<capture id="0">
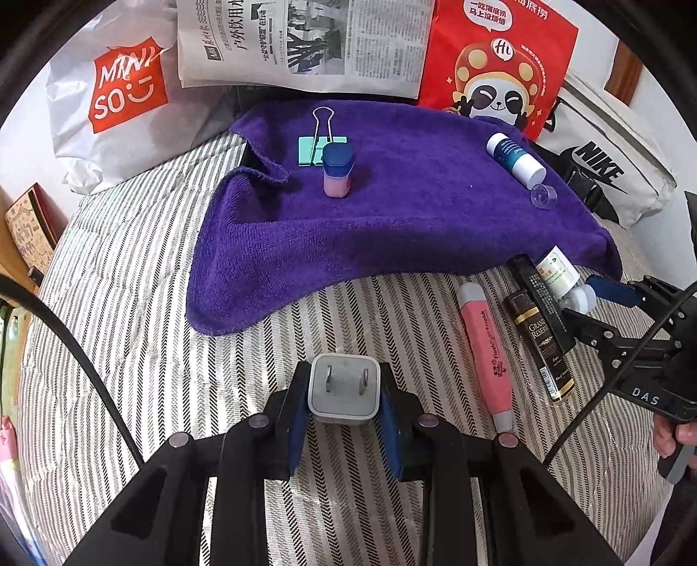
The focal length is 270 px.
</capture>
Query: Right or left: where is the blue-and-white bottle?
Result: right
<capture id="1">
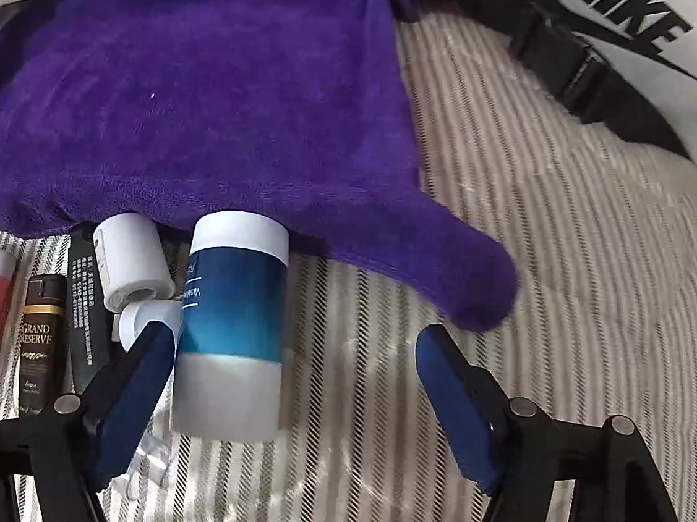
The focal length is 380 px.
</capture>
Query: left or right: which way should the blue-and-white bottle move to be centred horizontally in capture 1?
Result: right
